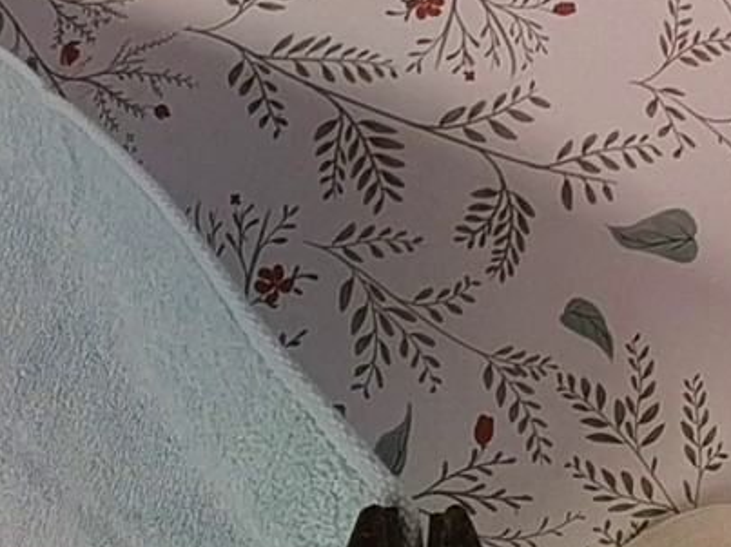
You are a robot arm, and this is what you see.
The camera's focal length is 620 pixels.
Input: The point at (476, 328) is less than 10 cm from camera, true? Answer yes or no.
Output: No.
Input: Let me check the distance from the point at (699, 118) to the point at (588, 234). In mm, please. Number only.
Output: 60
